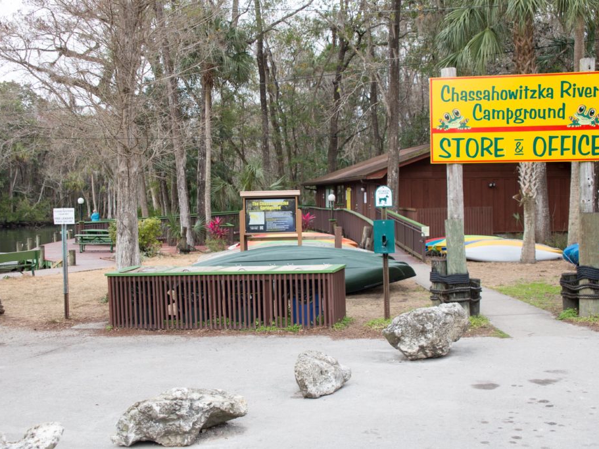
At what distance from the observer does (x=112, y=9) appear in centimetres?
1266

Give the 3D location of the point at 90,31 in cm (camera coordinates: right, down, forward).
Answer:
(-442, -409, 1342)

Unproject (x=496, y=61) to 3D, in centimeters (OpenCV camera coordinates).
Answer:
(939, -779, 3018)

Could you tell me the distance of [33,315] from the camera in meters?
12.2

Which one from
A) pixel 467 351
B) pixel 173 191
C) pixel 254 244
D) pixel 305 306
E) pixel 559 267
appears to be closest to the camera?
pixel 467 351

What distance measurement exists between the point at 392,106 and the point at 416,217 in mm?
4801

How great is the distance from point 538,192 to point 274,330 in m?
14.9

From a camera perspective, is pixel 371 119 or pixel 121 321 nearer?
pixel 121 321

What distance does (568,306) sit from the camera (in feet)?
33.6

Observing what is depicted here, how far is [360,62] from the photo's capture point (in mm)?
39697

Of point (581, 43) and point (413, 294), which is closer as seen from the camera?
point (413, 294)

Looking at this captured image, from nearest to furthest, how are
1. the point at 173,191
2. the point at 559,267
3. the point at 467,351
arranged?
the point at 467,351 < the point at 559,267 < the point at 173,191

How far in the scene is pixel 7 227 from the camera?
7282 centimetres

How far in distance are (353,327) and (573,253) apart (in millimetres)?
8420

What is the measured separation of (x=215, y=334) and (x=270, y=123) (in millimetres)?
41195

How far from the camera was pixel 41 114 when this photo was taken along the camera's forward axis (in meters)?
15.5

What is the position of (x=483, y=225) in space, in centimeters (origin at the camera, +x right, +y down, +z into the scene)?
(671, 2, 2304)

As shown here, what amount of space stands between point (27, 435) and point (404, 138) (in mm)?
43733

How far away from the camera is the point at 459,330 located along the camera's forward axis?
312 inches

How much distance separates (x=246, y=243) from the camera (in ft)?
60.5

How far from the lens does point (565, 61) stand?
24067mm

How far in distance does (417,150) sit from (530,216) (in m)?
10.4

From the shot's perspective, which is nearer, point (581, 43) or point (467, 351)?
point (467, 351)
